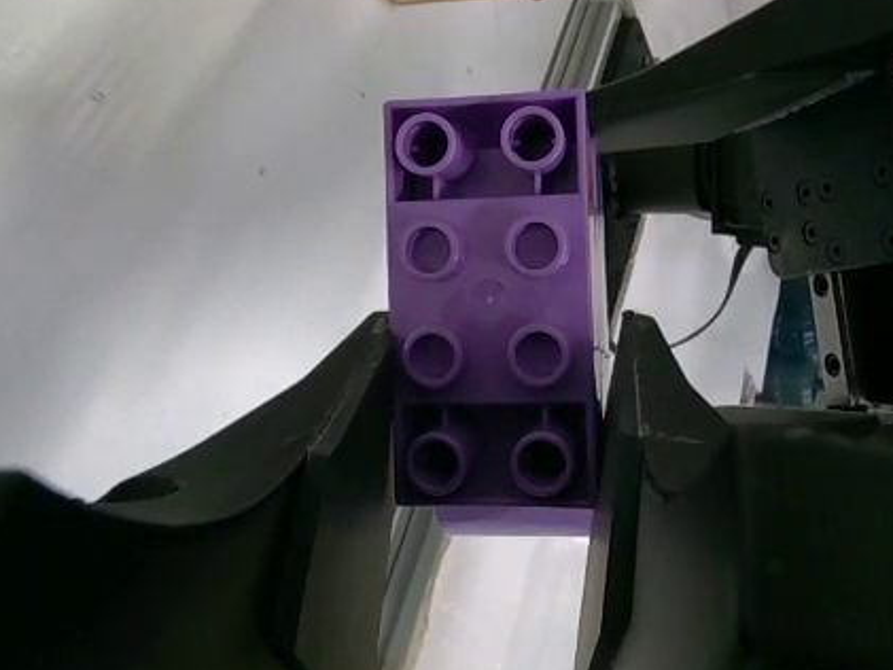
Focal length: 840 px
<question>Determine the physical width of the small purple plastic toy brick located at x=493, y=202.</question>
<answer>3.2 centimeters.</answer>
<question>From end to end, how long is the small purple plastic toy brick located at x=493, y=202?</question>
<answer>6.8 centimeters.</answer>
